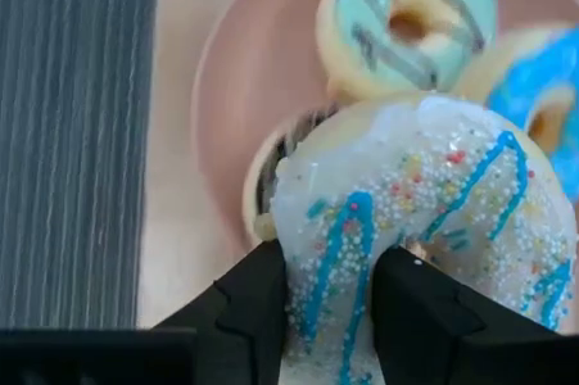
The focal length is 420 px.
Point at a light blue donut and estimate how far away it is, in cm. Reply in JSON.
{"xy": [408, 68], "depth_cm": 16.7}
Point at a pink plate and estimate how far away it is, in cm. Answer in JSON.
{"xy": [259, 78], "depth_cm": 19.2}
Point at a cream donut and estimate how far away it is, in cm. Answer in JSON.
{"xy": [414, 171], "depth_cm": 8.9}
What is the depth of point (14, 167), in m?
0.20
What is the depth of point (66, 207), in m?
0.20
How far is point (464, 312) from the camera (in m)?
0.06
